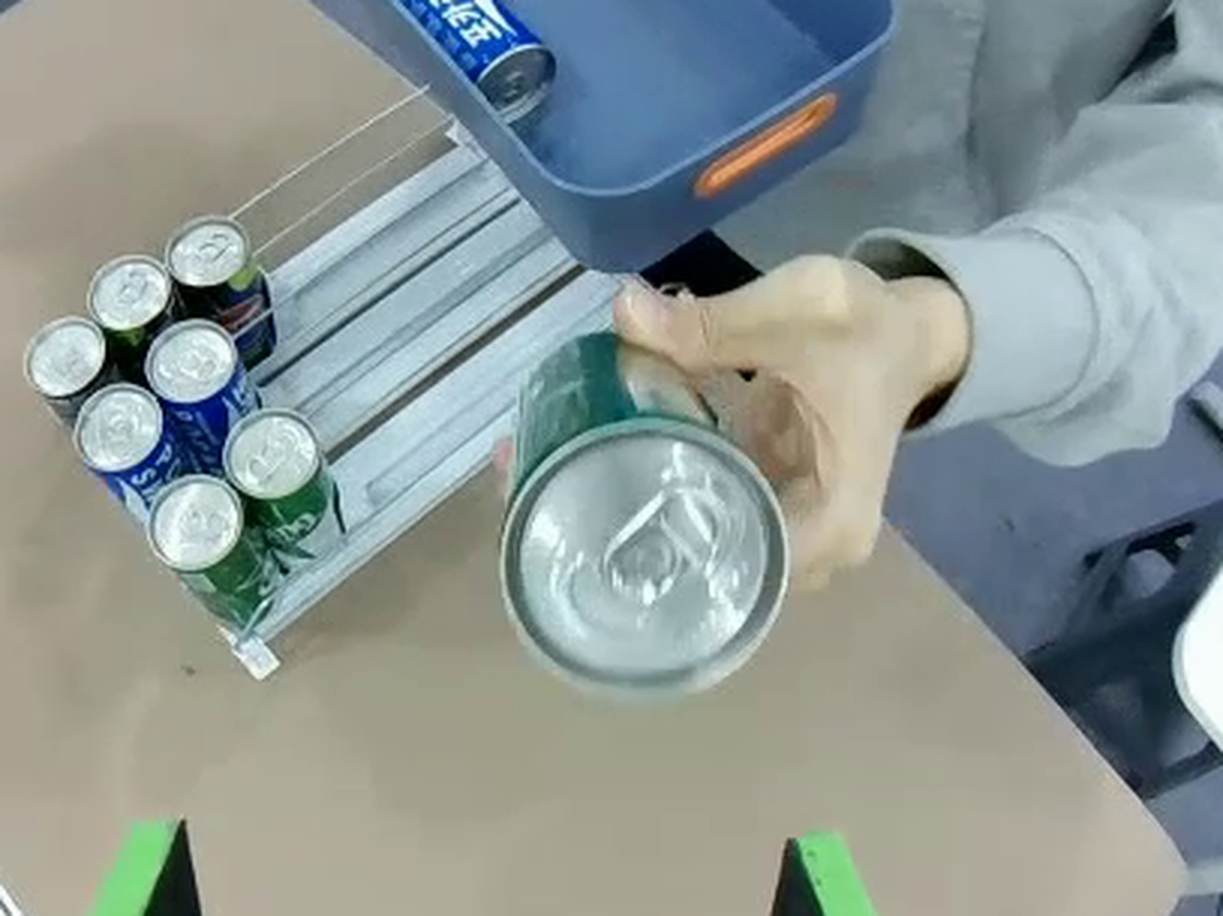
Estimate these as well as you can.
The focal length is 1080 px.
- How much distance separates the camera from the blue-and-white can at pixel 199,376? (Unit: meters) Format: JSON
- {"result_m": 0.574}
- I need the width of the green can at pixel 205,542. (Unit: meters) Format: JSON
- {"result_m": 0.045}
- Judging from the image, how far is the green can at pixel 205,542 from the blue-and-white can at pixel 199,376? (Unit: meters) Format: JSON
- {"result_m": 0.095}
